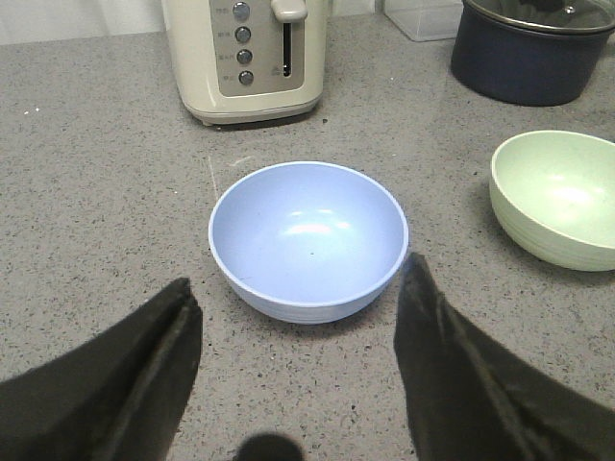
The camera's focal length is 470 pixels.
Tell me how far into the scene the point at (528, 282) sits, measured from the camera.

0.351 metres

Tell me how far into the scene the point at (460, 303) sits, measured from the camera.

0.338 metres

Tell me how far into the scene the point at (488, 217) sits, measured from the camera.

0.402 metres

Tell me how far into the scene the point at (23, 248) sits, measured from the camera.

0.369 metres

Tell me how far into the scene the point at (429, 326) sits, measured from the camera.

0.098 metres

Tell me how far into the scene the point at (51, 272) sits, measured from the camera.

0.353 metres

